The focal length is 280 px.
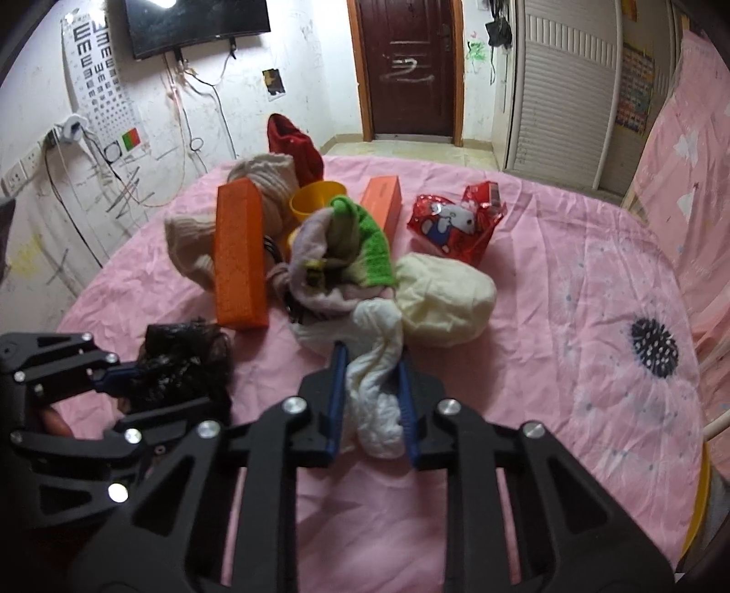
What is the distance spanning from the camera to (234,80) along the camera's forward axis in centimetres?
105.5

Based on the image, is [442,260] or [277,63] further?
[277,63]

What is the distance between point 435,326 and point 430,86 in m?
2.558

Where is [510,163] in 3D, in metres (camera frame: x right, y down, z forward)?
(0.973, -0.858, 1.637)

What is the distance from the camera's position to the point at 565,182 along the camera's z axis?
1.572m

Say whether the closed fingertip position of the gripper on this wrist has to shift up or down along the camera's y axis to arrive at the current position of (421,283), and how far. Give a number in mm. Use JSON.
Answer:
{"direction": "up", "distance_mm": 38}

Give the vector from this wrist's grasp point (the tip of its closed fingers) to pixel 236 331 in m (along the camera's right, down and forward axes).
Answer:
(-0.080, -0.010, 0.023)

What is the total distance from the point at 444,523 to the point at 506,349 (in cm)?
9.1

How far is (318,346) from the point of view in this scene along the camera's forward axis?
0.129 m

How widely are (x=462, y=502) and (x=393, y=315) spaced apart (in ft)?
0.243

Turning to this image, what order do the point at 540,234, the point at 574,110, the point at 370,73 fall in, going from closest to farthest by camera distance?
the point at 540,234 < the point at 574,110 < the point at 370,73

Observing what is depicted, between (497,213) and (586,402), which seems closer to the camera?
(586,402)

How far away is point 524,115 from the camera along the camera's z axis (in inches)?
52.93

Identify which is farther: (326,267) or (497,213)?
(497,213)

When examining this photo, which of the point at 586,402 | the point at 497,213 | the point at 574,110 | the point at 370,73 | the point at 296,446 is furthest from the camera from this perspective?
the point at 370,73

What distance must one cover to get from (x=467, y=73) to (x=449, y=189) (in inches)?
90.46

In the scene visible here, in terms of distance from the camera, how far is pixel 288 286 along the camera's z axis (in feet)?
0.513

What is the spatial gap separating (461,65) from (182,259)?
244.6 cm

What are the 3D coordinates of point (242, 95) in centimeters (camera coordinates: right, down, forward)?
(-69.9, -105.5, 115.7)

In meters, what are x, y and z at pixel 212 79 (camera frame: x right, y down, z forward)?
(-0.760, -1.003, 0.913)

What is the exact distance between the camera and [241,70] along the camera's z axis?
42.25 inches

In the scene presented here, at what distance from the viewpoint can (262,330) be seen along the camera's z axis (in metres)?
0.152

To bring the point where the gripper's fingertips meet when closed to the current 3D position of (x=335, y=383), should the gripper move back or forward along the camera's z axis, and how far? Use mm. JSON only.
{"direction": "back", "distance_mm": 38}

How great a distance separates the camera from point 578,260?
0.164m

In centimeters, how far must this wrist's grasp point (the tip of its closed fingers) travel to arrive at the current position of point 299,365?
3.8

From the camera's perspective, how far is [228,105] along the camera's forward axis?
1085 mm

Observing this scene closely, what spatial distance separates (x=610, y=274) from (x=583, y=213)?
0.071 meters
